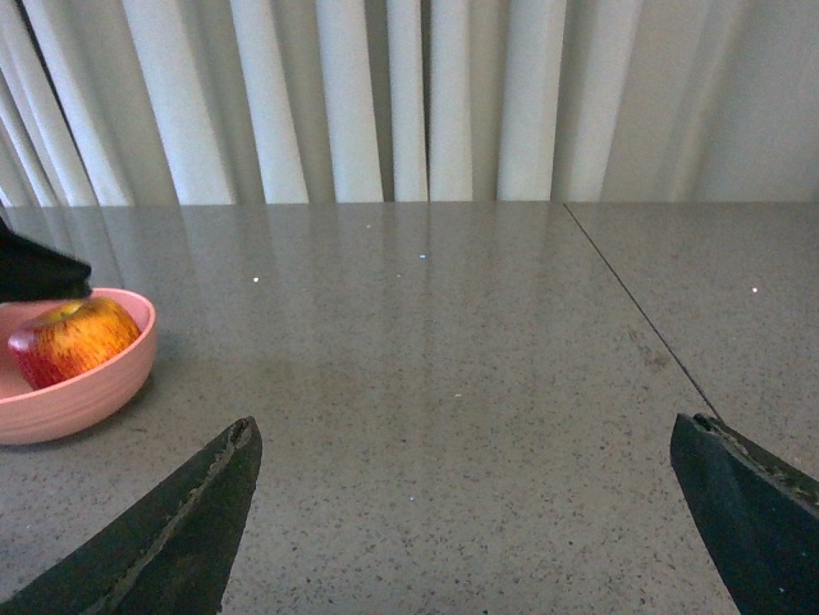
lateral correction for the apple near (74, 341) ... left
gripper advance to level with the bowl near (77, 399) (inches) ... 5.9
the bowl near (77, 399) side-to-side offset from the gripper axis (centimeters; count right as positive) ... -19.9
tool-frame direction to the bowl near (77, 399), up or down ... down
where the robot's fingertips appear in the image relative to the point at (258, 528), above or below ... above
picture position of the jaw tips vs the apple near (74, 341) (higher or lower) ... lower
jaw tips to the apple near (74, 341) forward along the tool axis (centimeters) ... 18.0
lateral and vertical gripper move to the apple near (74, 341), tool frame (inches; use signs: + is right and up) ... [-8.3, -3.9]
